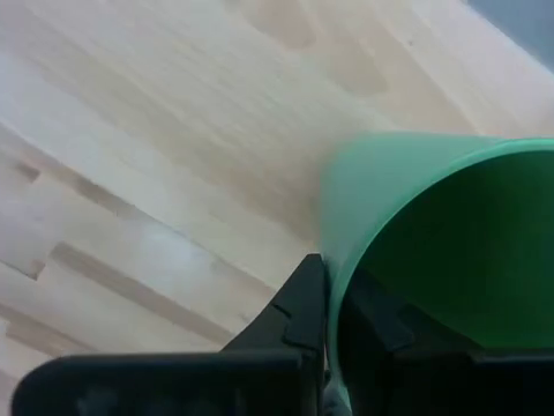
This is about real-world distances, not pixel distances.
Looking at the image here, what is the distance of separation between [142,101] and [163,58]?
2.5 cm

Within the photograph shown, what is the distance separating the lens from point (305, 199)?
0.211 metres

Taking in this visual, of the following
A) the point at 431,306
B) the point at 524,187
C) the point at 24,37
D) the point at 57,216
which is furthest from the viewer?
the point at 57,216

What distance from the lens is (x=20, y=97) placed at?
198 millimetres

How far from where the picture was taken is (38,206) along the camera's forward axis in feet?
1.137

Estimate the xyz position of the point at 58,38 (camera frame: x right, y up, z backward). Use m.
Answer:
(-0.111, 0.086, -0.197)

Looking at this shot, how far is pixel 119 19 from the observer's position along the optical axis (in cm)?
19.7

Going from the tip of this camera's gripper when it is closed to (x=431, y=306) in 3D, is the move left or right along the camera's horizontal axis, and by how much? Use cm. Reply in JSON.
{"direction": "right", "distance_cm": 4.5}

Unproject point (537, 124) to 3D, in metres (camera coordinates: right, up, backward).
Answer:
(0.156, 0.050, -0.214)

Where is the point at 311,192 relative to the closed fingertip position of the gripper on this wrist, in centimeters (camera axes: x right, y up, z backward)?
(0.2, 2.7, -10.2)

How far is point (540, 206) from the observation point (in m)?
0.119

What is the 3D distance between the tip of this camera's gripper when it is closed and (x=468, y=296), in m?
0.069

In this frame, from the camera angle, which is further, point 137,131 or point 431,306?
point 137,131

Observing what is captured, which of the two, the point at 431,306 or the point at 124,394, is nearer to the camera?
the point at 124,394

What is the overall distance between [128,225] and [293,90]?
0.728 feet

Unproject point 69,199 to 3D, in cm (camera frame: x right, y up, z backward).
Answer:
(-18.6, 0.8, -34.8)

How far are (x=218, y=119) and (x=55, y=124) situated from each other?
8.3 cm

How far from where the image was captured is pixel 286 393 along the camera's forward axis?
0.115 ft

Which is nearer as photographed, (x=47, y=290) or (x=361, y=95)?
(x=361, y=95)

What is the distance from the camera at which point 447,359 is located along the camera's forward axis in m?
0.044

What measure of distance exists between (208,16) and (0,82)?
0.110 meters

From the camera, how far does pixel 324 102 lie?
20.6cm

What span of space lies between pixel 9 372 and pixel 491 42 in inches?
18.40

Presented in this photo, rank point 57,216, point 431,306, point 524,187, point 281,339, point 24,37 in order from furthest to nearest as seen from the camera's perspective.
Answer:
1. point 57,216
2. point 24,37
3. point 431,306
4. point 524,187
5. point 281,339

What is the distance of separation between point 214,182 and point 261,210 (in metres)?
0.030

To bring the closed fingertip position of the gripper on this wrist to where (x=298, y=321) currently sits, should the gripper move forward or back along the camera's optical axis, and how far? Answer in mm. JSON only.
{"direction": "back", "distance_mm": 42}

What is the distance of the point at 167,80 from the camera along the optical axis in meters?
0.201
